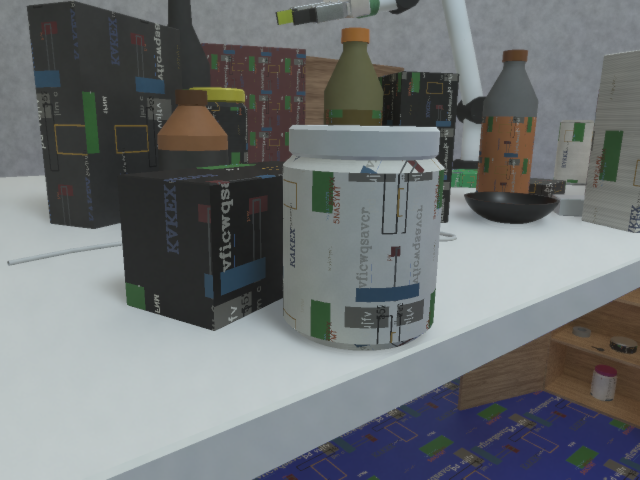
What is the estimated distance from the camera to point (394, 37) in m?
3.376

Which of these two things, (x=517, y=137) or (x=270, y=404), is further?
(x=517, y=137)

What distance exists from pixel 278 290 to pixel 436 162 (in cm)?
12.6

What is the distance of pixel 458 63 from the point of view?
1.035m

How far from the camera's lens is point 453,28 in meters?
1.011

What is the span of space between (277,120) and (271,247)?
530mm

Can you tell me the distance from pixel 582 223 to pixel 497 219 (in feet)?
0.342

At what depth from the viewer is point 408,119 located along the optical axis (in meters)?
0.531

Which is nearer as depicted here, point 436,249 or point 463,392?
point 436,249

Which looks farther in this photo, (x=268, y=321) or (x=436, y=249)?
(x=268, y=321)

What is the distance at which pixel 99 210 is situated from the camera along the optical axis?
1.670 feet

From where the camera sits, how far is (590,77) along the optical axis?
132.94 inches

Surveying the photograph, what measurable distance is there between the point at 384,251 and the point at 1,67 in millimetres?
4207

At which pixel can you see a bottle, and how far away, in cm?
[508, 129], 62.3 cm

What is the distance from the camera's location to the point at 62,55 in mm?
475

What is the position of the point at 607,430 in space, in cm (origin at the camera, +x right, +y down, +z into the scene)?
(98.9, 65.5, 171.8)

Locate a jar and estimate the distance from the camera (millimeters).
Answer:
(361, 233), 225 millimeters

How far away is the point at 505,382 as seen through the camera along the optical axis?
6.163 ft

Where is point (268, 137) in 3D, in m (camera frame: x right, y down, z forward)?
(-0.081, -0.162, 0.790)
